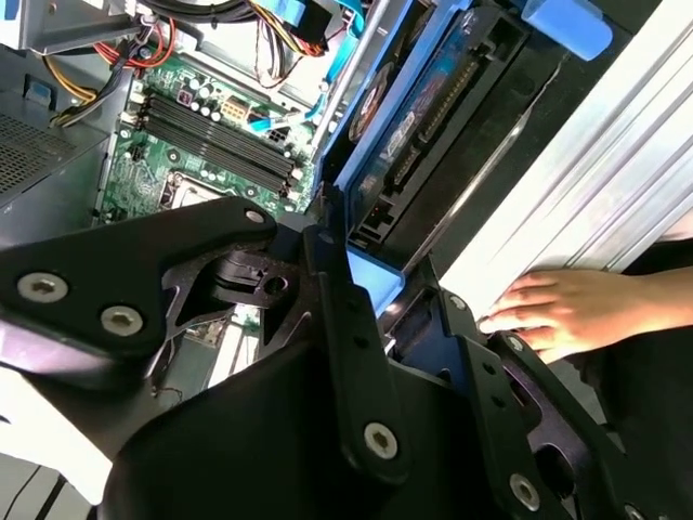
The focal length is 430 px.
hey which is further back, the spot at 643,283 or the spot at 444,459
The spot at 643,283
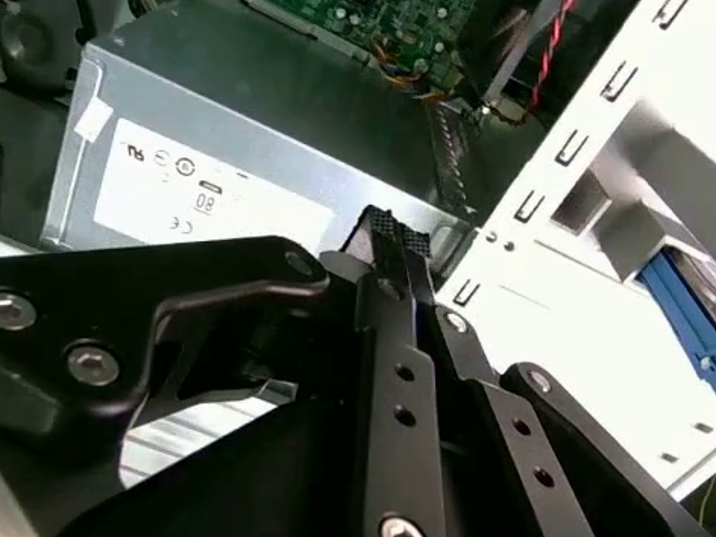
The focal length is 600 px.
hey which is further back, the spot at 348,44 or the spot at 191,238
The spot at 348,44
